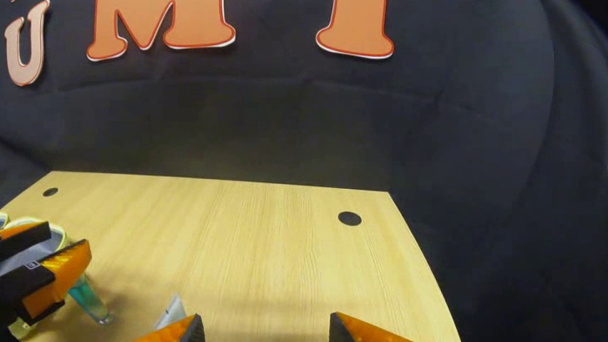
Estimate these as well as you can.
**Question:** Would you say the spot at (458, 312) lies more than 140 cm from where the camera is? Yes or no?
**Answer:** No

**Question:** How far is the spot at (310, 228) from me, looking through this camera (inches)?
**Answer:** 20.4 in

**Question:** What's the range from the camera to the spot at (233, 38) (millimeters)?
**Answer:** 452 mm

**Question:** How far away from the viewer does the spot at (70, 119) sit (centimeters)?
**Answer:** 50.1 cm

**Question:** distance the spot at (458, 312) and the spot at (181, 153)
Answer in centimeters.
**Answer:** 99.6 cm

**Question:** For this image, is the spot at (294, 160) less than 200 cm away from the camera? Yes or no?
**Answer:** Yes

